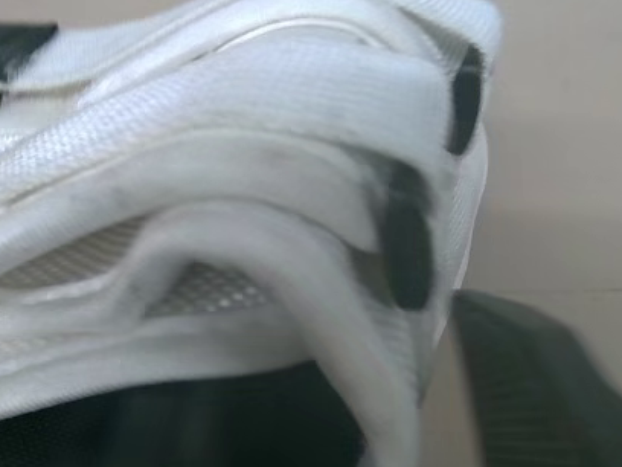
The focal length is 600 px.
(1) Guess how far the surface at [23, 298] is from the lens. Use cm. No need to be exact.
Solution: Its depth is about 8 centimetres.
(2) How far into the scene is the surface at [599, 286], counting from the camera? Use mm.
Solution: It's about 140 millimetres away.
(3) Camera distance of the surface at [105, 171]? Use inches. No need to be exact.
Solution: Looks like 3 inches.
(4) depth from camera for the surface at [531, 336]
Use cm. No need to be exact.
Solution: The depth is 7 centimetres.
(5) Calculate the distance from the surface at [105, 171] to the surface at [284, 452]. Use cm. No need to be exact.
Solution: Straight line: 4 centimetres.
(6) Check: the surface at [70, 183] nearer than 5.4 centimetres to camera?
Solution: no
